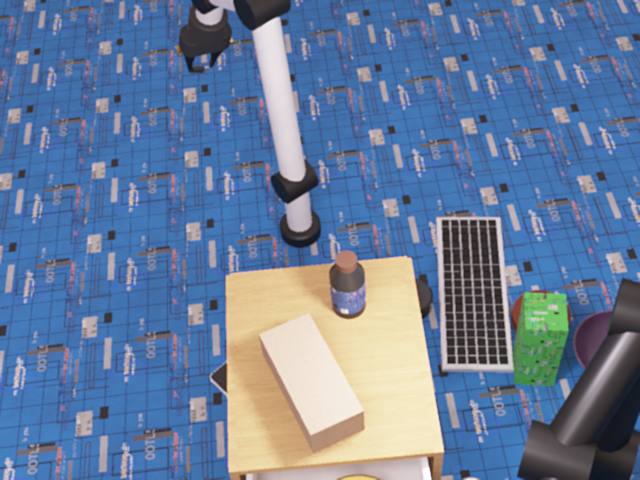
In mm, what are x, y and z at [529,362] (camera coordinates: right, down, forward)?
(366, 214, 1633)

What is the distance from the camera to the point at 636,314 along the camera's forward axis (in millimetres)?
1246

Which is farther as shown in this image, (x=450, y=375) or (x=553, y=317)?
(x=450, y=375)

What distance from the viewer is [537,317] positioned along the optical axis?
1562 millimetres

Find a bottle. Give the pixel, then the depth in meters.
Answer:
[347, 286], 1.296 meters

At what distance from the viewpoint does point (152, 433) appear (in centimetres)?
168.3

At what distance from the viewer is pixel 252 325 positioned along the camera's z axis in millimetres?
1363

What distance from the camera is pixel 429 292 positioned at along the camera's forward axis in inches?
70.52

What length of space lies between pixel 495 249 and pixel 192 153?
71.4cm

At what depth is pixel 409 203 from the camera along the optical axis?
77.79 inches

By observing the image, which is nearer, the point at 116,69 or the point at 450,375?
the point at 450,375

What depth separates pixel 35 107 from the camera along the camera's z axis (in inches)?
87.78

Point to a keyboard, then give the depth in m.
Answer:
(473, 296), 1.805 m

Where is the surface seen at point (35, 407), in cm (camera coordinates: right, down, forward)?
(-52.7, 31.0, 173.0)

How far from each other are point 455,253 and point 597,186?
361 millimetres

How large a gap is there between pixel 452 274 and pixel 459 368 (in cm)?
21.1

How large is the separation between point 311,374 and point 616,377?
411 mm

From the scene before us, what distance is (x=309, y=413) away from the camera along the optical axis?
3.965 feet

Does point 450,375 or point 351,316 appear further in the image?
point 450,375
